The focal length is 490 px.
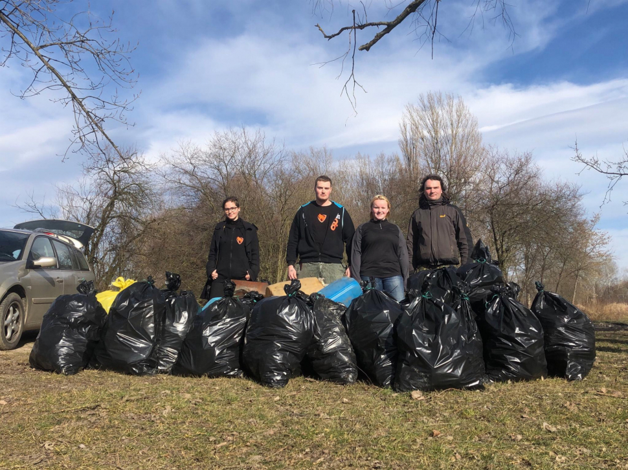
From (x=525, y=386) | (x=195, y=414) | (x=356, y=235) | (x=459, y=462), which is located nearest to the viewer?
(x=459, y=462)

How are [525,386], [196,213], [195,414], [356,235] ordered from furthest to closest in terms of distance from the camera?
[196,213], [356,235], [525,386], [195,414]

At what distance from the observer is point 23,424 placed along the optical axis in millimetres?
2758

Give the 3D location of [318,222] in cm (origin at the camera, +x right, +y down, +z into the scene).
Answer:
(4, -13, 520)

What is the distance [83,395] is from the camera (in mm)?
3324

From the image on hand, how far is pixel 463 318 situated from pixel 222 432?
6.83 feet

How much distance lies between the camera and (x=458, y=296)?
4.14 m

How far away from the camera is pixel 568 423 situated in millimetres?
2814

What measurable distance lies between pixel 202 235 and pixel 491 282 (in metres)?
14.1

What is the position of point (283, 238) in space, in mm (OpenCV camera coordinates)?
(-1203, 139, 19203)

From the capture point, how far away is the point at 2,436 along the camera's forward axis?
2.57 m

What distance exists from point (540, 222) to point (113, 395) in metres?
16.1

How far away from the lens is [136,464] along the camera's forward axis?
2.28 meters

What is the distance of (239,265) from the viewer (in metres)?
5.60

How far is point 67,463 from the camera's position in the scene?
2.26 meters

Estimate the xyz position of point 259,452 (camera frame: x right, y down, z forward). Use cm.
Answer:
(-27, 108, 245)

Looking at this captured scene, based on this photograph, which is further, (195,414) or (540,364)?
(540,364)

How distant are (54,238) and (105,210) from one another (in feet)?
21.2

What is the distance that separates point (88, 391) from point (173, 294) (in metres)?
1.29

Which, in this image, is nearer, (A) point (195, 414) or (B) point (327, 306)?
(A) point (195, 414)

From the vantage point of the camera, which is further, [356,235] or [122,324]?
[356,235]

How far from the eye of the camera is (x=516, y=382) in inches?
149

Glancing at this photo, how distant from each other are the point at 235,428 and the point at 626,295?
78.4 feet
